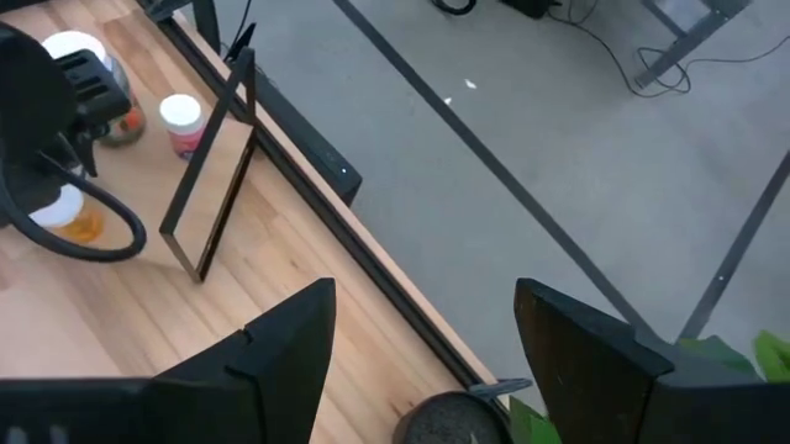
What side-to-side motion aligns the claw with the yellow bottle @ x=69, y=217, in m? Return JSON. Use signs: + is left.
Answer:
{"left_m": 0.301}
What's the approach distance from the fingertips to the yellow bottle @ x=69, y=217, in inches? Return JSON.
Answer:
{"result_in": 9.5}
